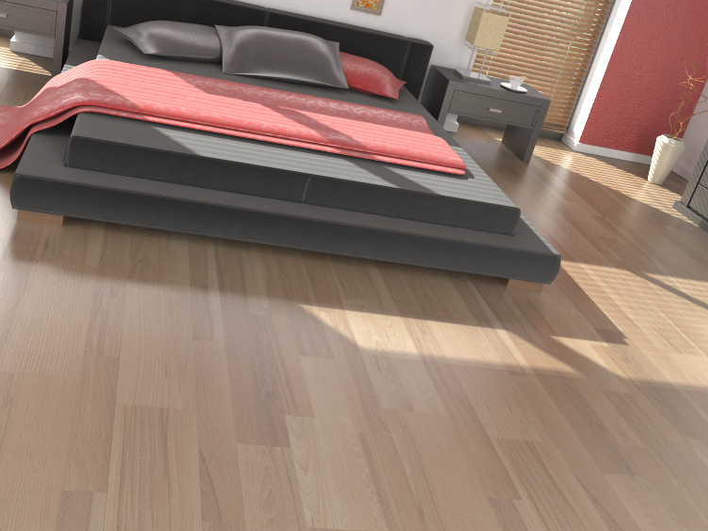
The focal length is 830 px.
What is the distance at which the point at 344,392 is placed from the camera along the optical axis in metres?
2.51

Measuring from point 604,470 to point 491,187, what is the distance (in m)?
1.56

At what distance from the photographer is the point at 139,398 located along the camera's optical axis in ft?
7.32

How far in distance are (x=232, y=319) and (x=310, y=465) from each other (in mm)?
733

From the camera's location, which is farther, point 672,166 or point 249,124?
point 672,166

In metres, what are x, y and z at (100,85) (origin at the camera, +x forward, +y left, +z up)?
(3.51, 1.08, 0.76)

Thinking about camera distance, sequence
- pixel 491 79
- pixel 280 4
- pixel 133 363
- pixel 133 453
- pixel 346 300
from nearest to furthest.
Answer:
pixel 133 453 → pixel 133 363 → pixel 346 300 → pixel 280 4 → pixel 491 79

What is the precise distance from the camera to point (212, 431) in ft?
7.16

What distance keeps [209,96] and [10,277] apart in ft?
4.82

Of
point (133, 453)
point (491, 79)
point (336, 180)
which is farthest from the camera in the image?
point (491, 79)

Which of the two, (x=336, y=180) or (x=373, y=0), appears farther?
(x=373, y=0)

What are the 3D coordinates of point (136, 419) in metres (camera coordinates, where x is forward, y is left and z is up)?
(2.15, 0.57, -0.40)

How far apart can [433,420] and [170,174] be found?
4.63ft

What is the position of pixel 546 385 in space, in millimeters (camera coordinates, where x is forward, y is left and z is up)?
(2863, -654, -409)

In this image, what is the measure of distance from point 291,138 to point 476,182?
84 cm

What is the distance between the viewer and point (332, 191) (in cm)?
333

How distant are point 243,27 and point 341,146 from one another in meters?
1.39

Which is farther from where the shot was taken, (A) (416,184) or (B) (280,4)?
(B) (280,4)

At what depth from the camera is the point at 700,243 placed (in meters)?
4.81

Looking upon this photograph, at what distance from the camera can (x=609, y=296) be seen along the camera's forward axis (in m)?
3.74

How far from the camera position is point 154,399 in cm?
224

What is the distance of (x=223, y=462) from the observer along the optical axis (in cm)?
208

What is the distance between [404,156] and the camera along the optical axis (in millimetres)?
3710
